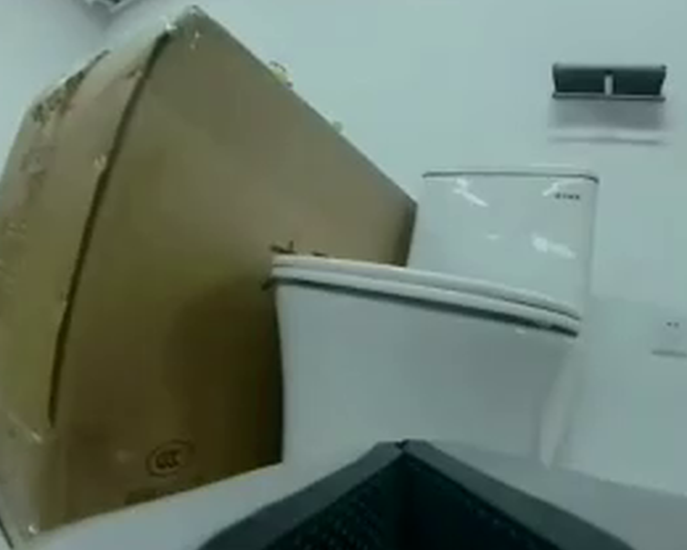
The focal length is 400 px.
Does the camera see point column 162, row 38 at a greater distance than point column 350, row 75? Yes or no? no
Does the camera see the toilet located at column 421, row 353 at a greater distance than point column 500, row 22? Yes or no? no
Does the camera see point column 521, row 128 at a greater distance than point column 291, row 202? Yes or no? yes
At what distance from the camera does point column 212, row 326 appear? 463 millimeters
